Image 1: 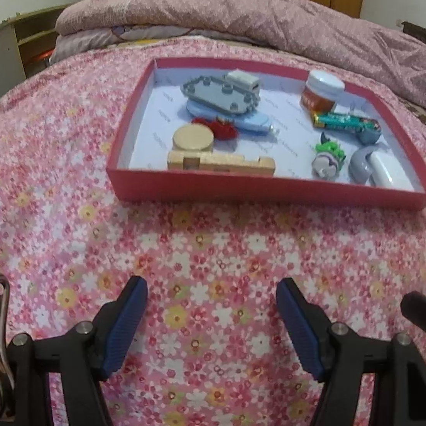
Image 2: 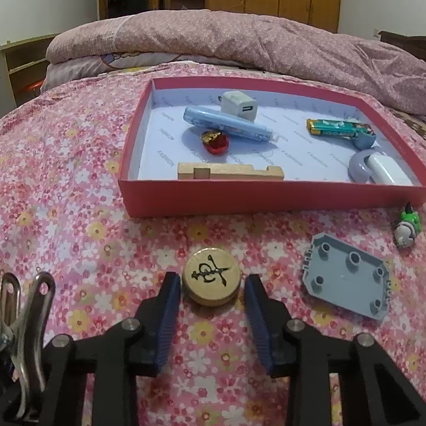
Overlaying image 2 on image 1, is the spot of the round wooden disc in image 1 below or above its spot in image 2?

above

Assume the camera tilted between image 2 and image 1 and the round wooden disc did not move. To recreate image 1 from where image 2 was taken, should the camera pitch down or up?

down

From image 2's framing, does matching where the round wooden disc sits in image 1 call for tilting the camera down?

yes

